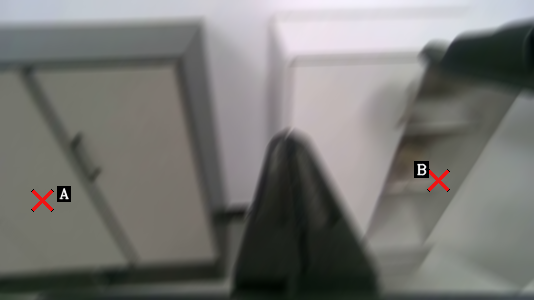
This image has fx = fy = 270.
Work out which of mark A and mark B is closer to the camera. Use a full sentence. Of mark A and mark B, nearest the camera position is mark A.
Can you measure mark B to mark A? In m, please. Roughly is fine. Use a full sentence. As the crow flies, mark B to mark A is 1.03 m.
